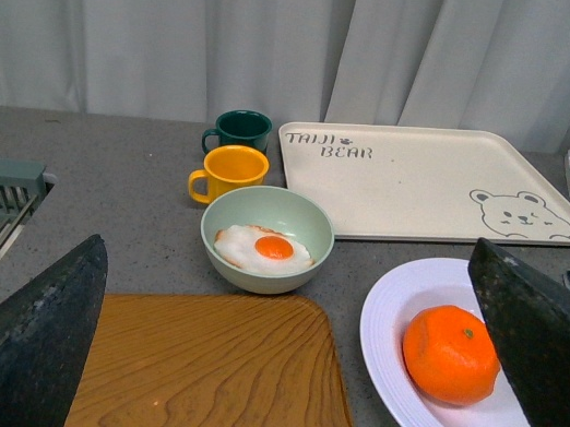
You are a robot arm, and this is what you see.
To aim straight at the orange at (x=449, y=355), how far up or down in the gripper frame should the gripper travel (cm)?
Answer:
22 centimetres down
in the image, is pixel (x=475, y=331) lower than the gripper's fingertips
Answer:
yes
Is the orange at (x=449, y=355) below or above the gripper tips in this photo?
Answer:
below
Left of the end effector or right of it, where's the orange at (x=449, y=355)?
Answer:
right
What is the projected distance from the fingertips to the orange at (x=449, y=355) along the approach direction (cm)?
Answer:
14 centimetres
